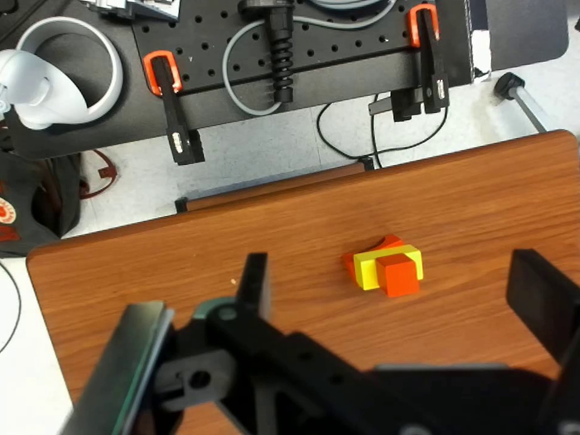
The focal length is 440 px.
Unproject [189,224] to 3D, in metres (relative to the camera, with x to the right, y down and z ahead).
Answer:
(-0.102, 0.007, 0.458)

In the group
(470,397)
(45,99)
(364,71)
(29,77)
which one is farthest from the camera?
(364,71)

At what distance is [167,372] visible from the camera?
0.353 feet

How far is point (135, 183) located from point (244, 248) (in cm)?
79.0

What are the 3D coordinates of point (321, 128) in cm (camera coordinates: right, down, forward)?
(8.5, -23.6, 118.0)

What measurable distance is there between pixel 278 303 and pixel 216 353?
373 mm

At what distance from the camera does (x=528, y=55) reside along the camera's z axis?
0.47m

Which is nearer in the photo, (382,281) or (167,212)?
(382,281)

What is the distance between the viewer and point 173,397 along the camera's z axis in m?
0.11

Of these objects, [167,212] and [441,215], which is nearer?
[441,215]

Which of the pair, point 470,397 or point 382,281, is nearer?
point 470,397

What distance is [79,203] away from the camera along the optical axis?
1097 millimetres

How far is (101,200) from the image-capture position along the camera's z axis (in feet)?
3.81

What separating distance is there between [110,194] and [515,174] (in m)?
0.98

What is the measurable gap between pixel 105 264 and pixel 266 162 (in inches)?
29.97

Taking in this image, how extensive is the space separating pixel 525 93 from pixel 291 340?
4.001ft

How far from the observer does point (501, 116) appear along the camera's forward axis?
120.7 cm

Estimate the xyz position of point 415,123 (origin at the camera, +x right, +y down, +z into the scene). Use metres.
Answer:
(0.346, -0.258, 1.197)

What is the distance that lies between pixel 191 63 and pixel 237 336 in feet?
1.26

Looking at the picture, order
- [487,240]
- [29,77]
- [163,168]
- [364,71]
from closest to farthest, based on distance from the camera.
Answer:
[29,77] → [364,71] → [487,240] → [163,168]

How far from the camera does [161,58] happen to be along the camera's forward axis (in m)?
0.42

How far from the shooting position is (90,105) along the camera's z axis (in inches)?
17.27

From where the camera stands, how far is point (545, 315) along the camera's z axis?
133mm
